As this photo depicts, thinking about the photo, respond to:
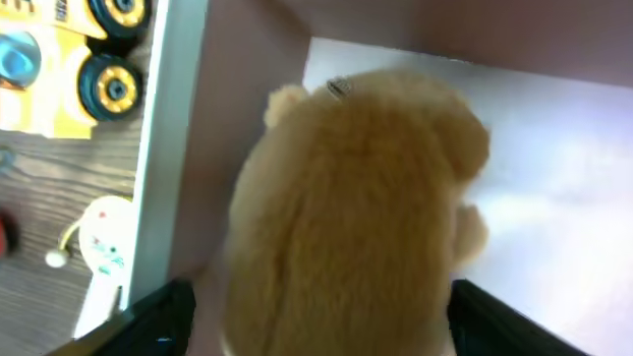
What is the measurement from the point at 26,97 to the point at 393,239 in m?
0.185

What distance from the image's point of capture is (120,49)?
18.3cm

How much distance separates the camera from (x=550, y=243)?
0.450ft

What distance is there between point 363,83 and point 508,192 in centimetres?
9.0

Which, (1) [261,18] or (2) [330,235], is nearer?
(2) [330,235]

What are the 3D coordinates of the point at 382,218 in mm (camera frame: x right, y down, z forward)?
(15, 9, 76)

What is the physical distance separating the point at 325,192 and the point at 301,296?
2.4cm

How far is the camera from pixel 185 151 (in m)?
0.084

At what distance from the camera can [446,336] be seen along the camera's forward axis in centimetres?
8.1

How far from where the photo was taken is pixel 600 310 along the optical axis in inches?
5.34

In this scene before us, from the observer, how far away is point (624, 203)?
12.9 cm

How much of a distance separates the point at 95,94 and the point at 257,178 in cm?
13.5

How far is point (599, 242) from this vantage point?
132 millimetres

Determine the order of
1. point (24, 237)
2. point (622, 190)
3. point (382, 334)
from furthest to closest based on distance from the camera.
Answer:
point (24, 237) > point (622, 190) > point (382, 334)

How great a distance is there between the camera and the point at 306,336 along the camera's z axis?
0.073 m

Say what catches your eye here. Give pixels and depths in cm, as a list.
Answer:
- brown plush toy (349, 220): 7.6 cm

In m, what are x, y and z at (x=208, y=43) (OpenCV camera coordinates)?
(-0.028, -0.034, 0.084)

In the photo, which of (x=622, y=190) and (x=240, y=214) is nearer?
(x=240, y=214)
